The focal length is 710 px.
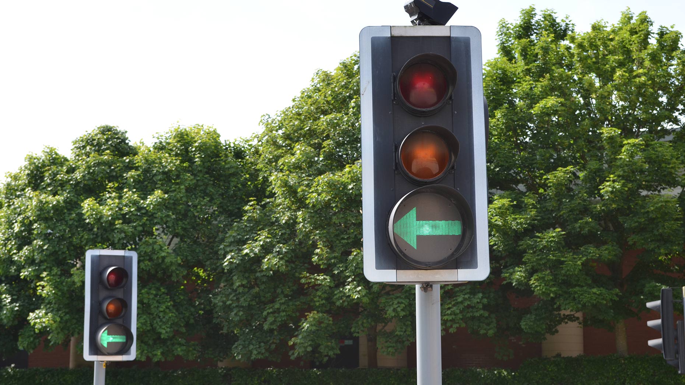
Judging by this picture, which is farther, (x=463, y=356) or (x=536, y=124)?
(x=463, y=356)

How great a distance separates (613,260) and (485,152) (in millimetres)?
19277

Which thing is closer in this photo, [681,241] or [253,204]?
[681,241]

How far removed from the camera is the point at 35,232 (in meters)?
22.5

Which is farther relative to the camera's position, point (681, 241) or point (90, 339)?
point (681, 241)

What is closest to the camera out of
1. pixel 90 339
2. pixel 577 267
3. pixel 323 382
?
pixel 90 339

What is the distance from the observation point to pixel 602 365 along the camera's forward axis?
21359mm

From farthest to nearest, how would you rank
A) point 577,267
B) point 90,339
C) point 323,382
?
point 323,382 → point 577,267 → point 90,339

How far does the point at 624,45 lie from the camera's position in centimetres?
2139

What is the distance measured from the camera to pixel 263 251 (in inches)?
878

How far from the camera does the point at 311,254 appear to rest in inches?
914

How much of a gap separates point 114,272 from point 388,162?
7.37 metres

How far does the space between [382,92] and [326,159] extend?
66.4 feet

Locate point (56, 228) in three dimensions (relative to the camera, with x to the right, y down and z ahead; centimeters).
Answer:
(-918, 117, 2281)

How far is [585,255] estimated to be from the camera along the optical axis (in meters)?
19.5

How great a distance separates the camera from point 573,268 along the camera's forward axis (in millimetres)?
19328

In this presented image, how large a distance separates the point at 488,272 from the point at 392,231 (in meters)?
0.43

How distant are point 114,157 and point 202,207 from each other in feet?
11.7

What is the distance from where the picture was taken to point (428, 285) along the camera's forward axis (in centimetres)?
308

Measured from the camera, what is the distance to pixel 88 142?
83.7 feet

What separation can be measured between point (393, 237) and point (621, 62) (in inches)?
806

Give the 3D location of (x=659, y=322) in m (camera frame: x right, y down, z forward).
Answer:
(3.68, 1.51, 8.26)

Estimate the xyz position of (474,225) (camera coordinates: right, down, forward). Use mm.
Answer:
(517, 131, 2785)
